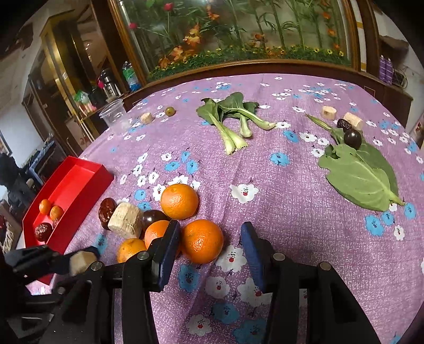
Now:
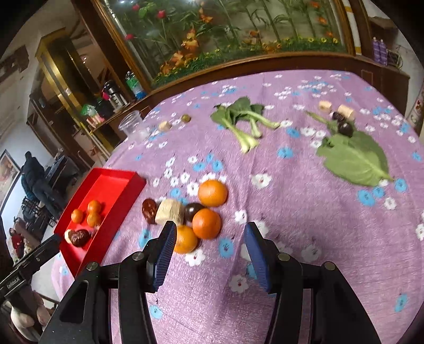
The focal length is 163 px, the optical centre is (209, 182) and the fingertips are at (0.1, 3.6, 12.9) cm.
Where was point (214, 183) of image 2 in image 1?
[182, 190]
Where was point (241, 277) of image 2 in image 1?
[203, 318]
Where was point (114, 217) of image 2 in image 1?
[74, 214]
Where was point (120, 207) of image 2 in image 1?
[81, 204]
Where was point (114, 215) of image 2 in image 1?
[74, 211]
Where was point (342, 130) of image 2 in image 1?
[350, 139]
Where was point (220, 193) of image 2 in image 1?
[188, 202]
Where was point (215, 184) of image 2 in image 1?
[182, 190]
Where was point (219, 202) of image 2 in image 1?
[185, 215]
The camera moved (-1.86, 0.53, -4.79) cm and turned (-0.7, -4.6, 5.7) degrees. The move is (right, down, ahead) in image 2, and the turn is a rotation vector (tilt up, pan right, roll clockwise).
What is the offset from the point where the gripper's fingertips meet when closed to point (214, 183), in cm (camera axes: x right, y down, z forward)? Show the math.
Same point in image 1: (182, 190)
Lens distortion: small
With the camera's turn undone = (182, 190) rotated by (0.7, 4.6, -5.7) degrees = (196, 190)
Shift in x = 196 - 214 = -18 px
Pixels from centre = 196 - 209 = -13 px
Depth = (focal length · move right - pixels from centre · move ahead) / shift = (163 · (-1.86) - (-13) · (-4.79)) / (-18) = (-303.18 - 62.27) / (-18) = -365.45 / (-18) = 20.3 cm
Right of the camera = (x - centre x) · depth / focal length = (214 - 209) · 20.3 / 163 = 0.6 cm
Down from the camera = (y - centre y) · depth / focal length = (183 - 182) · 20.3 / 163 = 0.1 cm
From the fingertips = (right, down, depth) - fingertips = (0.6, 0.1, 20.3) - (0.1, 3.6, 12.9) = (0.5, -3.5, 7.4) cm
Between the fingers? no
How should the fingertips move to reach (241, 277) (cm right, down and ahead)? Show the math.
Same point in image 1: (203, 318)
Lens distortion: too large to triangulate
Depth ≈ 13.8 cm
Right of the camera ≈ 3.1 cm
Down from the camera ≈ 9.3 cm
From the fingertips = (right, down, depth) - fingertips = (3.1, 9.3, 13.8) - (0.1, 3.6, 12.9) = (3.0, 5.7, 0.9) cm
Between the fingers? no
